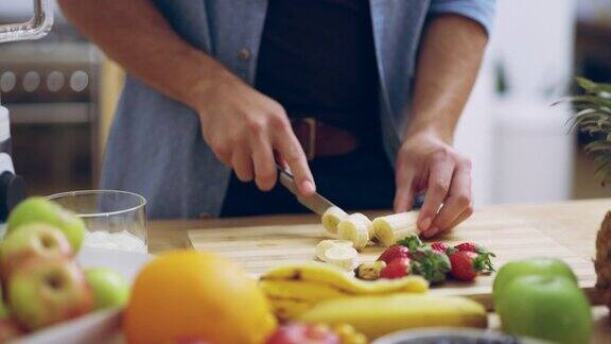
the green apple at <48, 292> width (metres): 0.06
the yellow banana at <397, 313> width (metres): 0.03
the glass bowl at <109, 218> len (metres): 0.11
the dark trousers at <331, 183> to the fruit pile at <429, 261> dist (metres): 0.47
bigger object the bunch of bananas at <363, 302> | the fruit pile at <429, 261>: bunch of bananas
